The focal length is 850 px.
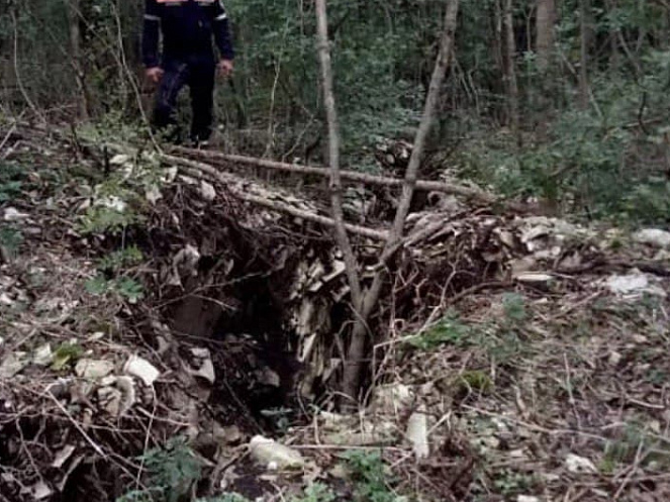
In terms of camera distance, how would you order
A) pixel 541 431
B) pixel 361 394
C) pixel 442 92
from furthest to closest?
pixel 442 92
pixel 361 394
pixel 541 431

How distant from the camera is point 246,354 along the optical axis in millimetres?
3376

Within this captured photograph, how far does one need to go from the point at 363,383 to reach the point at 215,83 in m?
1.45

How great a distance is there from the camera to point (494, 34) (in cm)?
387

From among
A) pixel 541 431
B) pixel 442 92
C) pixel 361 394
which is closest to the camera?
pixel 541 431

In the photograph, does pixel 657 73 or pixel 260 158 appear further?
pixel 260 158

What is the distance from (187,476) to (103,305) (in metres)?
0.75

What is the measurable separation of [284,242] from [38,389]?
4.27 ft

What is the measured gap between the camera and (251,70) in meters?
3.81

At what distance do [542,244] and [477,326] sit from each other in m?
0.43

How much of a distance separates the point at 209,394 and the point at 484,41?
79.4 inches

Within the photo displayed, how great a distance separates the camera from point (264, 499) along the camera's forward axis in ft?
7.93

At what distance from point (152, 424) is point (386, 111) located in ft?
5.54

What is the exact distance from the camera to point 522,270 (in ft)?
9.98

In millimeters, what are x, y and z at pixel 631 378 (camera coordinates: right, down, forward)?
(844, 364, 2464)

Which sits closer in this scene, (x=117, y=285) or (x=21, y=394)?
(x=21, y=394)

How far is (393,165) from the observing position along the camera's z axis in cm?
361

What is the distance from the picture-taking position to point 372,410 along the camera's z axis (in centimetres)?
274

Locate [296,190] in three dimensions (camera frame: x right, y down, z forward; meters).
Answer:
(-0.17, -0.27, 3.78)

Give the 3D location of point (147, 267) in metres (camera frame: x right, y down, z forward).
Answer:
(-0.72, 0.06, 3.24)

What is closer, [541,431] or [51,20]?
[541,431]

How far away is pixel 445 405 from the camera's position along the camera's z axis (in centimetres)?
260

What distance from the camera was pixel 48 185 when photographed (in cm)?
350
